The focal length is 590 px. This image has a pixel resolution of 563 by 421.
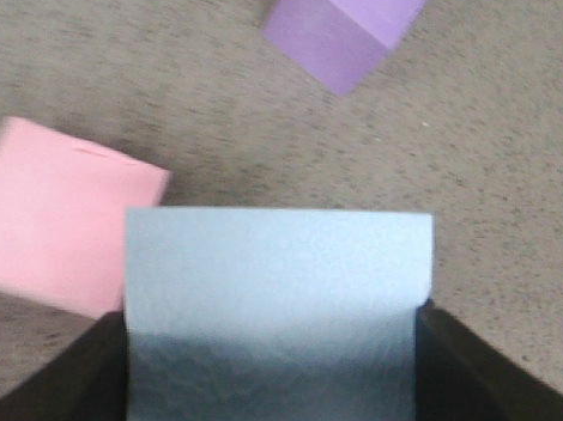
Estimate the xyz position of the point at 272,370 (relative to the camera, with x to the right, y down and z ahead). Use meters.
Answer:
(-0.002, 0.030, 0.109)

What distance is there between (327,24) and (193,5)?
0.259 ft

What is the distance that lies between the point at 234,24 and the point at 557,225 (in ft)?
0.756

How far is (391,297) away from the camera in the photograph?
0.113m

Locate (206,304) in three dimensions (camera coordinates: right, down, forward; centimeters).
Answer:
(-1.4, 1.7, 10.9)

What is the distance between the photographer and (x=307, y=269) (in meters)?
0.111

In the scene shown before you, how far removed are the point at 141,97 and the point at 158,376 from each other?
217mm

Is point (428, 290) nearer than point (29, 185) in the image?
Yes

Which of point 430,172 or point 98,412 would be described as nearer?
point 98,412

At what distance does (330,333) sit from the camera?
111 millimetres

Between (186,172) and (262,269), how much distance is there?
196mm

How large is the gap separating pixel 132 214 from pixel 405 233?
0.170 ft

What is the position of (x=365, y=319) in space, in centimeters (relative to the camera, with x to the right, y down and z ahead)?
(1.6, 2.1, 11.2)

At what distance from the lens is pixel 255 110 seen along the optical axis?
319 millimetres

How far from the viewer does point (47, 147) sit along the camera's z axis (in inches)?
8.71

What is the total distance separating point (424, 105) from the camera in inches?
14.02

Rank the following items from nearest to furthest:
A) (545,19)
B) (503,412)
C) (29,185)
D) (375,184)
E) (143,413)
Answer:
(503,412) < (143,413) < (29,185) < (375,184) < (545,19)

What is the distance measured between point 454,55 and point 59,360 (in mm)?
337

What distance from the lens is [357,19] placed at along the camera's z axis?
0.919ft

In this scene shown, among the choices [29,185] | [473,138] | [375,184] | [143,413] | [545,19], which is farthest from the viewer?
[545,19]

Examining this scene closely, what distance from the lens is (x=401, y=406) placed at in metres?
0.111

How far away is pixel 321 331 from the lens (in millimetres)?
111
